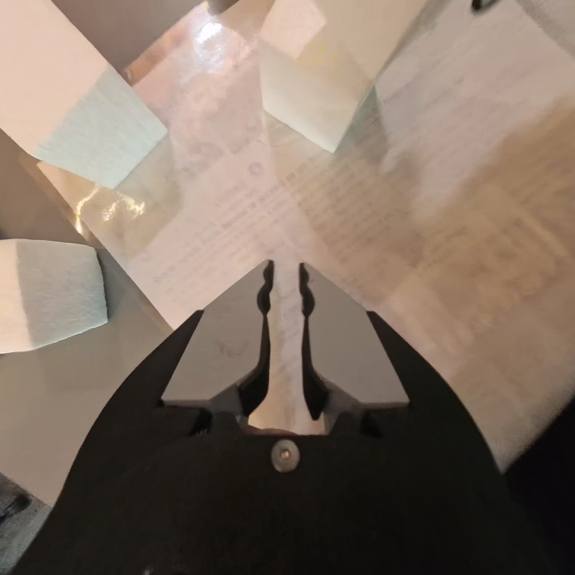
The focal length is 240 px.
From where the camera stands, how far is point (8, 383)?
0.513ft

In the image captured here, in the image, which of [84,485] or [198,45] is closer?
[84,485]

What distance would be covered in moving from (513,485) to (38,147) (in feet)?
0.967

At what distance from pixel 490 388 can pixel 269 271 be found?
0.150 metres

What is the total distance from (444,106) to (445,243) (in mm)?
81

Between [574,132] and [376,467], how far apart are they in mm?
219

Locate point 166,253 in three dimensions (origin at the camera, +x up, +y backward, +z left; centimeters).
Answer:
(2.1, -15.1, 7.6)

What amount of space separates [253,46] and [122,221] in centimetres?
12.9

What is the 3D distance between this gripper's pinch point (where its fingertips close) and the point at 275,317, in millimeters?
35

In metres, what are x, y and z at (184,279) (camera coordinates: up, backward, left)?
(0.005, -0.153, 0.066)

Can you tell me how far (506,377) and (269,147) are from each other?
198mm

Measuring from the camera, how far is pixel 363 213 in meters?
0.149

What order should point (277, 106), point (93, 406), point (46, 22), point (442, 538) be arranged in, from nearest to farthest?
point (442, 538) → point (46, 22) → point (277, 106) → point (93, 406)

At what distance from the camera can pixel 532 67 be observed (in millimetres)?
141

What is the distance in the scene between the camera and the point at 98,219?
5.84 inches

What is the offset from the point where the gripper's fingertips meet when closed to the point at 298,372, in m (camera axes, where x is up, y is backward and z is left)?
(-0.069, -0.001, -0.007)

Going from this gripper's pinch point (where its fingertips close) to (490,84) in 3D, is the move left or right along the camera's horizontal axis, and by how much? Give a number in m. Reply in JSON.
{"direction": "right", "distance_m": 0.119}

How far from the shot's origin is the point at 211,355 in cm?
7.6

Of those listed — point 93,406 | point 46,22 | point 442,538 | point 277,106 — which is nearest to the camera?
point 442,538

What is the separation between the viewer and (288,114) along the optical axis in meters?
0.133

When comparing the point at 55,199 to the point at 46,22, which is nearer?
the point at 46,22

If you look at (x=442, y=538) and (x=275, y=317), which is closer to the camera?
(x=442, y=538)

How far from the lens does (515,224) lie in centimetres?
14.5

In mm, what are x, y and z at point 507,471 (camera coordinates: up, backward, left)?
(-113, -148, -135)

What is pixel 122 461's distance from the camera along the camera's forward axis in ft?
0.171

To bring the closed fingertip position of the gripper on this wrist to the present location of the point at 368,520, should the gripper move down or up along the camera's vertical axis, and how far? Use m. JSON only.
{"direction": "down", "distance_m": 0.055}

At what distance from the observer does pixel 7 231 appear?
0.484 ft
